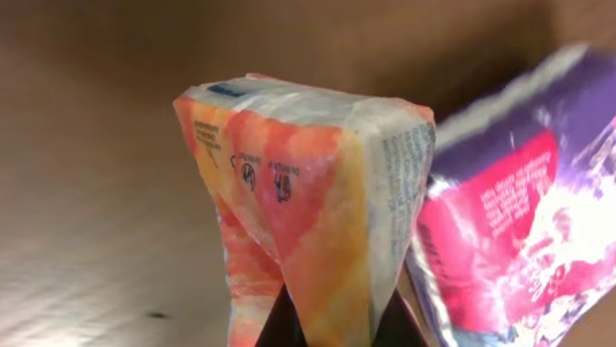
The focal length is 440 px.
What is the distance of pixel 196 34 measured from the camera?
0.17 metres

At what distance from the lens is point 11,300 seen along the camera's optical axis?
15.9cm

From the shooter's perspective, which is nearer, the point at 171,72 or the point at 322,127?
the point at 322,127

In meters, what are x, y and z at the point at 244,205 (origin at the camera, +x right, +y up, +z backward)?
(-0.013, -0.006, -0.089)

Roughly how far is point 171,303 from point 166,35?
106 millimetres

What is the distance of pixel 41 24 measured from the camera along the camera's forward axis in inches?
5.78

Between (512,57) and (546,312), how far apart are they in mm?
136

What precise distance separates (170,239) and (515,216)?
0.463 ft

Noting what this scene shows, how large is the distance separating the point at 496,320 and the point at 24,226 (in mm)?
189

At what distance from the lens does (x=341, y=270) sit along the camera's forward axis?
0.07 metres

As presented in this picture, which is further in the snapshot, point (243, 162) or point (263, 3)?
point (263, 3)

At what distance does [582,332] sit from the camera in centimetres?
32.0

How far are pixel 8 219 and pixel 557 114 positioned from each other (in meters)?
0.22

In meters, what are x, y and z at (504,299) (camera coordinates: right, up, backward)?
(0.085, -0.054, -0.185)

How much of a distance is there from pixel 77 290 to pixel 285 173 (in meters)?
0.13

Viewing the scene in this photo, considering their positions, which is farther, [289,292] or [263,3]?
[263,3]

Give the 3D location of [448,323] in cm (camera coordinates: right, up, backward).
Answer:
(6.7, -7.2, -20.9)

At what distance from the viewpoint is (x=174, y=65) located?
0.17 m

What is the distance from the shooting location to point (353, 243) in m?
0.07

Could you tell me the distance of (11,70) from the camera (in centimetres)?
14.6

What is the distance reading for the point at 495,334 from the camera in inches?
7.55
